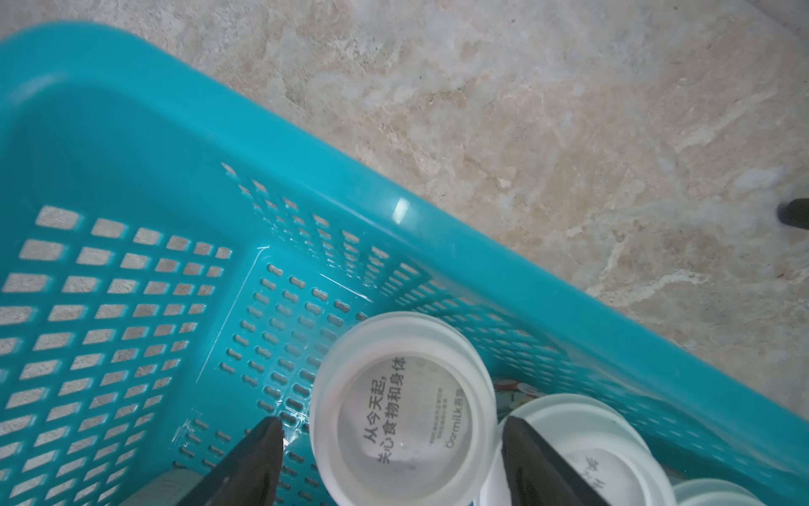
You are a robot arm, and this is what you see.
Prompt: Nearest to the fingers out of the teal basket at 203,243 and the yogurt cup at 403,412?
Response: Looks like the yogurt cup.

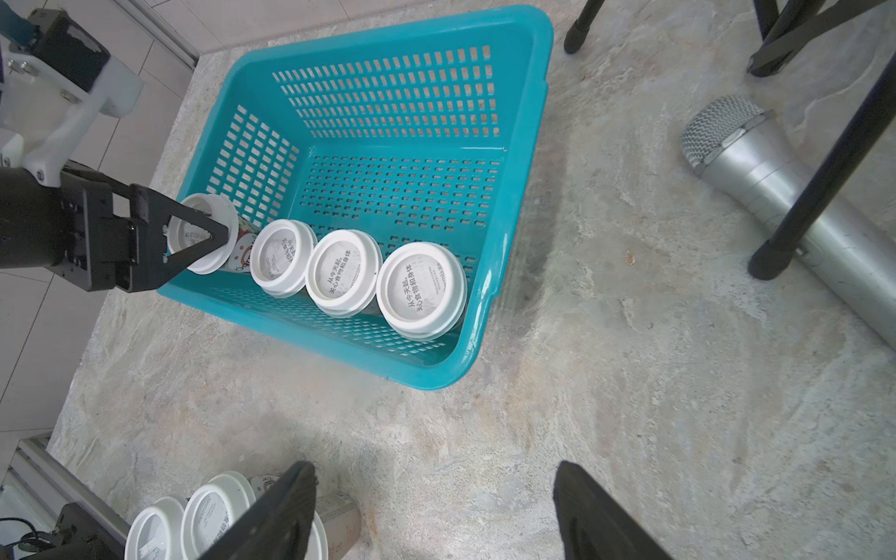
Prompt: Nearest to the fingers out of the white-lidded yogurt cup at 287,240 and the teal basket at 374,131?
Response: Looks like the white-lidded yogurt cup.

